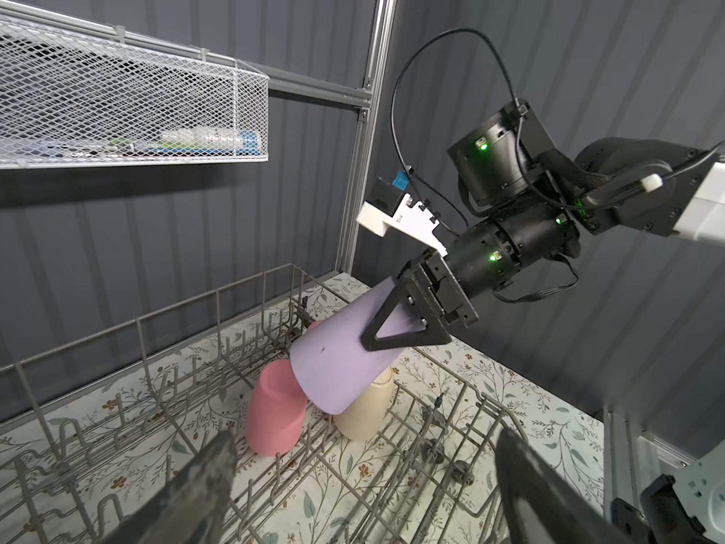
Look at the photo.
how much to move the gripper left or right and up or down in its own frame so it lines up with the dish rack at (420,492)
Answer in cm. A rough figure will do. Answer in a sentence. The alignment correction needed for the dish rack at (420,492) in the gripper's own frame is 8 centimeters to the right and 38 centimeters down.
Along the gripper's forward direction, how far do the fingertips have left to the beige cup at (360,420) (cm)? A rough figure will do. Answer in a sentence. Looking down the gripper's axis, the fingertips are behind the beige cup at (360,420) by 24 centimeters.
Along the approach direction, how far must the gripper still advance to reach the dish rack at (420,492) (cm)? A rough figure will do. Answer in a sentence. Ignoring sideways offset, the dish rack at (420,492) is ahead of the fingertips along the tool axis by 20 centimeters.
